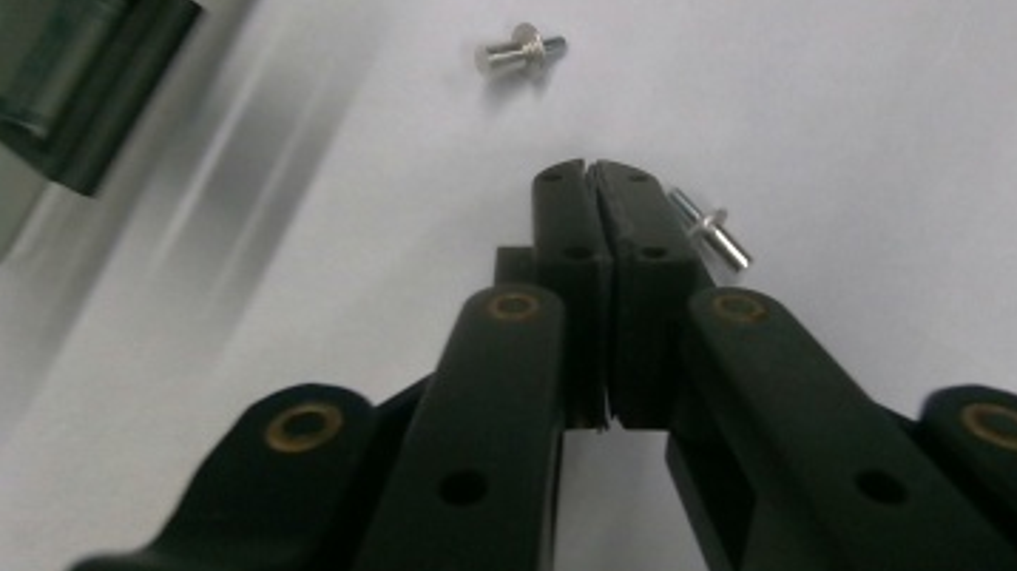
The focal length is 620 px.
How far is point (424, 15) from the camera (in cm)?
11.0
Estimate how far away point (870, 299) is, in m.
0.114
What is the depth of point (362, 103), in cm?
10.9
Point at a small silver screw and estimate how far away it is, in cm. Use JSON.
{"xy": [521, 55], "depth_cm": 11.0}
